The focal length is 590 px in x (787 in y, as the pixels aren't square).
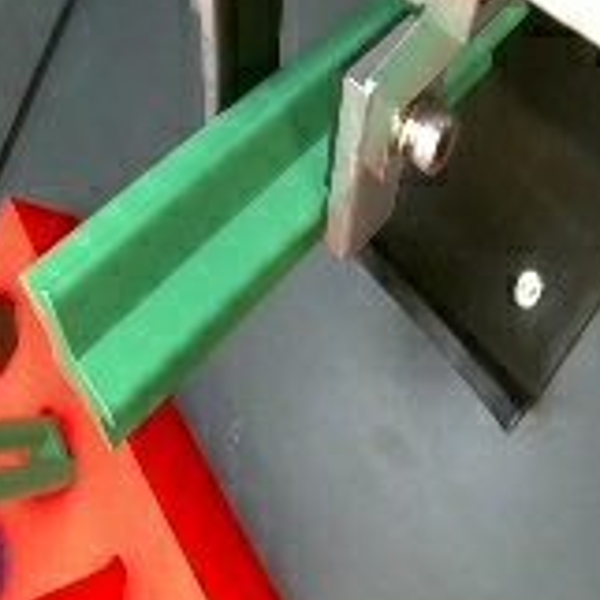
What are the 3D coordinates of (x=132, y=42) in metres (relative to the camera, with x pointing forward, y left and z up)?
(0.352, 0.104, 0.120)

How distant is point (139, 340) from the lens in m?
0.129

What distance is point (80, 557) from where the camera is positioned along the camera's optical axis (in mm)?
283

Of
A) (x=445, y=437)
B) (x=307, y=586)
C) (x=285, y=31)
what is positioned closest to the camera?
(x=445, y=437)

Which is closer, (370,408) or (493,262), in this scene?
(493,262)

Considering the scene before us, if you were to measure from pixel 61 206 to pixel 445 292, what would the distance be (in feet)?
0.815

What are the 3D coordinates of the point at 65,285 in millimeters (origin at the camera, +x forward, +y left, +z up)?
(116, 48, 2)

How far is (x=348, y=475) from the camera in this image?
28.1 cm

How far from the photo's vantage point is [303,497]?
0.950ft

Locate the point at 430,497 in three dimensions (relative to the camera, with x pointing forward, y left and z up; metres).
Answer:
(0.264, -0.057, -0.066)

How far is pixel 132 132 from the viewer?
0.348 metres

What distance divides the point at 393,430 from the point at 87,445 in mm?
149

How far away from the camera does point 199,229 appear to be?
5.49 inches

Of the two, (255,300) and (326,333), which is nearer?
(255,300)

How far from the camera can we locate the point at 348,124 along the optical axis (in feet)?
0.402

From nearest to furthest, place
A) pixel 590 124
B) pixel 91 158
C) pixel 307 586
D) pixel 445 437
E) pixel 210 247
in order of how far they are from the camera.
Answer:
pixel 210 247
pixel 590 124
pixel 445 437
pixel 307 586
pixel 91 158

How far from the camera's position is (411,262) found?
0.266 m

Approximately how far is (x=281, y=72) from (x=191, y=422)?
0.198 m

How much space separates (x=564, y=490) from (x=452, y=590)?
5.7 centimetres

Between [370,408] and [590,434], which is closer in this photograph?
[590,434]

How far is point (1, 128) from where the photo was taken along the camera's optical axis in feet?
1.252

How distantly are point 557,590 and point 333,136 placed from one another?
18.3 centimetres

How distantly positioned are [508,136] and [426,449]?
0.108 m
